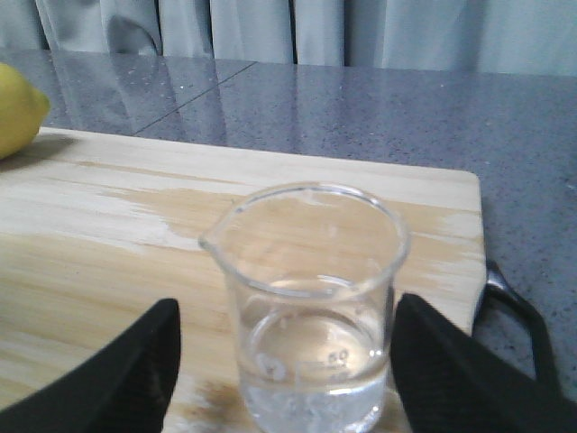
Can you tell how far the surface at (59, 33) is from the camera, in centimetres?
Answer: about 68.8 cm
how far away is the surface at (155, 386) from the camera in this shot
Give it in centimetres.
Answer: about 9.2 cm
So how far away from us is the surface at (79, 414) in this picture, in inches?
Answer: about 2.6 in
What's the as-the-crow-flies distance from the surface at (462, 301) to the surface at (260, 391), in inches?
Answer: about 3.4 in
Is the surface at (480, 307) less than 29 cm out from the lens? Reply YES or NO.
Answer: YES
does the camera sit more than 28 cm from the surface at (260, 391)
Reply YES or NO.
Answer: NO
